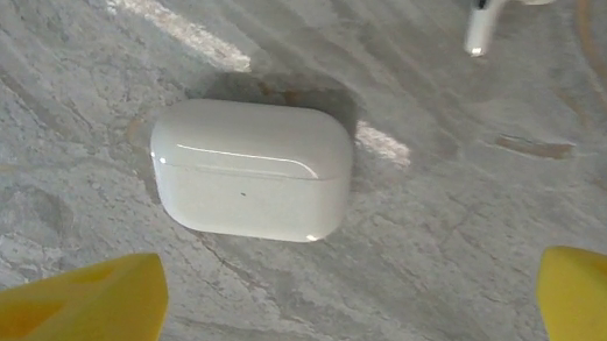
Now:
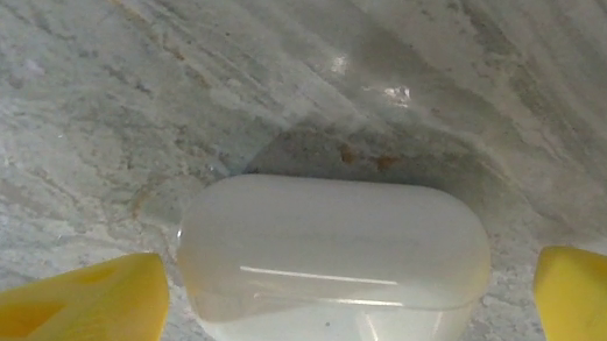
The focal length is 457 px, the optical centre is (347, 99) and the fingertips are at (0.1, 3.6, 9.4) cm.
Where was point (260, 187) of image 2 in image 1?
[204, 104]
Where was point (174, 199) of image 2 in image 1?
[154, 124]
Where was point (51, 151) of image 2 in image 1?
[79, 87]
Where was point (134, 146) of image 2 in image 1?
[132, 83]
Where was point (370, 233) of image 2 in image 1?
[269, 128]
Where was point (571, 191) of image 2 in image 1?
[413, 120]
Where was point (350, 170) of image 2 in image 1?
[267, 100]
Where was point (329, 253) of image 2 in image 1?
[241, 138]
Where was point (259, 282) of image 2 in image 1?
[196, 157]
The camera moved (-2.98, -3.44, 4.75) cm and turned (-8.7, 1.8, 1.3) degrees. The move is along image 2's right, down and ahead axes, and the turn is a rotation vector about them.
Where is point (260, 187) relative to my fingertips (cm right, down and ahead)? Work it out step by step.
Same point in image 1: (204, 104)
Lens distortion: small
With the camera's turn undone = (204, 104) rotated by (8.7, -1.8, -1.3) degrees = (186, 37)
Parallax in y = 37 − 187 = -150 px
Pixels from centre = 37 − 99 = -62 px
Depth = (focal length × move down − pixels from centre × move ahead) / parallax = (457 × (-3.44) − (-62) × 4.75) / (-150) = (-1572.08 − (-294.5)) / (-150) = -1277.58 / (-150) = 8.5 cm
Right of the camera = (x − centre x) × depth / focal length = (260 − 347) × 8.5 / 457 = -1.6 cm
Down from the camera = (y − centre y) × depth / focal length = (187 − 99) × 8.5 / 457 = 1.6 cm
Offset = (right, down, depth) − fingertips = (-1.6, 1.6, 8.5) − (0.1, 3.6, 9.4) = (-1.7, -2.0, -0.9) cm
Between the fingers? no
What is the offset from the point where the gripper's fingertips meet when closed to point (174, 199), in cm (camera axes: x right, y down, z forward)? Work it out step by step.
Same point in image 1: (154, 124)
Lens distortion: small
With the camera's turn undone = (154, 124) rotated by (8.7, -1.8, -1.3) degrees = (136, 59)
Parallax in y = 59 − 199 = -140 px
Pixels from centre = 59 − 99 = -40 px
Depth = (focal length × move down − pixels from centre × move ahead) / parallax = (457 × (-3.44) − (-40) × 4.75) / (-140) = (-1572.08 − (-190)) / (-140) = -1382.08 / (-140) = 9.9 cm
Right of the camera = (x − centre x) × depth / focal length = (174 − 347) × 9.9 / 457 = -3.7 cm
Down from the camera = (y − centre y) × depth / focal length = (199 − 99) × 9.9 / 457 = 2.2 cm
Offset = (right, down, depth) − fingertips = (-3.7, 2.2, 9.9) − (0.1, 3.6, 9.4) = (-3.8, -1.4, 0.5) cm
Between the fingers? maybe
